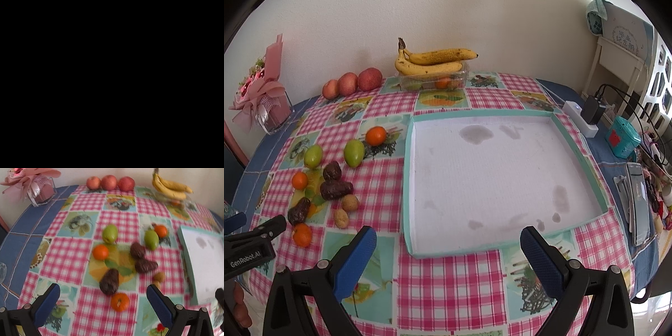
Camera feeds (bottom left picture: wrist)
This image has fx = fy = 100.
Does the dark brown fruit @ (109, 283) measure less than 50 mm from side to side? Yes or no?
Yes
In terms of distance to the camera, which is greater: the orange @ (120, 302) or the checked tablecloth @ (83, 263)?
The checked tablecloth
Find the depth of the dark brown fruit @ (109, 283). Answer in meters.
Roughly 0.185 m
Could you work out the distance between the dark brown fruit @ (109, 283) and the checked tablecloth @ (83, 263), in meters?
Roughly 0.090 m
